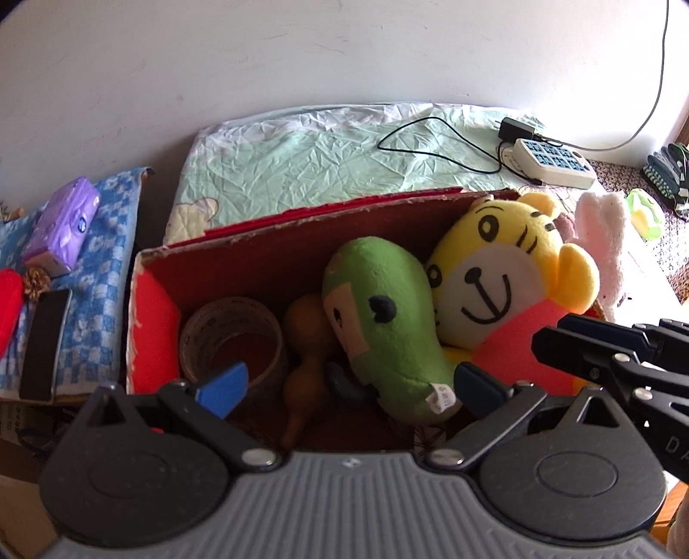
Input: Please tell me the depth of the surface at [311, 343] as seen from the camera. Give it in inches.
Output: 9.6 in
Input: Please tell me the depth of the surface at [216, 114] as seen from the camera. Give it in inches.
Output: 20.2 in
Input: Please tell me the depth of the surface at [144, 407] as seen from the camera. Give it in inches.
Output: 2.8 in
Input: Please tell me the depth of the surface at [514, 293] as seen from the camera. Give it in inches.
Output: 7.4 in
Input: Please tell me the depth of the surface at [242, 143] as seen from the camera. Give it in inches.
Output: 19.2 in
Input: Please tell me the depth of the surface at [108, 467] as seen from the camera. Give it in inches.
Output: 1.7 in
